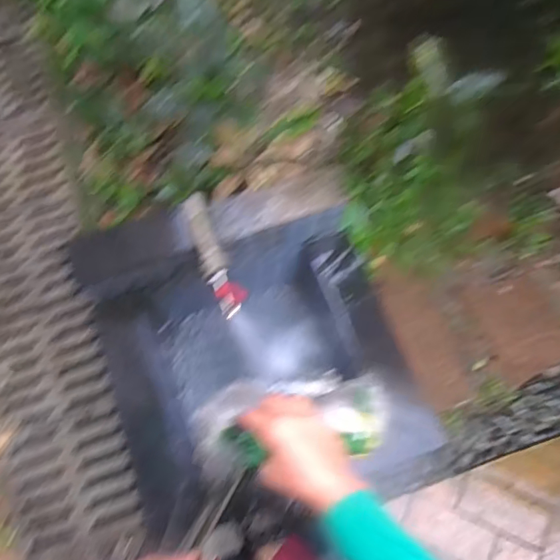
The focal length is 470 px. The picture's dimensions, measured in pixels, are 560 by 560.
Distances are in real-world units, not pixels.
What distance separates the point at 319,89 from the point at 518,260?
83.1 centimetres

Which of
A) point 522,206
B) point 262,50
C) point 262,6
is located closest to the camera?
point 522,206

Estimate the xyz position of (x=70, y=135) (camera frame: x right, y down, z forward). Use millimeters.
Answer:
(-659, -450, 1488)

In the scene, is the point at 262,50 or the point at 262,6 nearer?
the point at 262,50

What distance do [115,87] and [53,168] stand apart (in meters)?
0.31

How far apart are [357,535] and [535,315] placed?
122.6 centimetres

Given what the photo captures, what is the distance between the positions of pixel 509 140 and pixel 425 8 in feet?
1.68

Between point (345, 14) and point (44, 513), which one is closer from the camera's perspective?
point (44, 513)

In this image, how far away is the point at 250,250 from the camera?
3.352 feet

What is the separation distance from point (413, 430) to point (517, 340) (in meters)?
0.42

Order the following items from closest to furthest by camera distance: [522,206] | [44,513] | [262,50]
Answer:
1. [44,513]
2. [522,206]
3. [262,50]

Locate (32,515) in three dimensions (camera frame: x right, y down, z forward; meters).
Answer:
(-0.625, 0.595, 1.128)

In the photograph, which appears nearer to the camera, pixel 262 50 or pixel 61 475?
pixel 61 475

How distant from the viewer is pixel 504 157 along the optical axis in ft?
4.96

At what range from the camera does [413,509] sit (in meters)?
1.15

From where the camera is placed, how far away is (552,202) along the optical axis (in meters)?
1.49

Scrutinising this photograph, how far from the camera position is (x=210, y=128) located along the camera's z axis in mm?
1053

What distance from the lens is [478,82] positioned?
105.1cm

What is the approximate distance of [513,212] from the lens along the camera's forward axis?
4.692 feet

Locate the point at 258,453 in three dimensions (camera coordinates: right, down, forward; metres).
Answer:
(-0.022, 0.174, 0.459)

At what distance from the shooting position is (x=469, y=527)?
1.13 metres

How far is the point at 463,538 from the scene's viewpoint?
3.689ft

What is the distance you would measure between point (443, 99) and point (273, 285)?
584mm
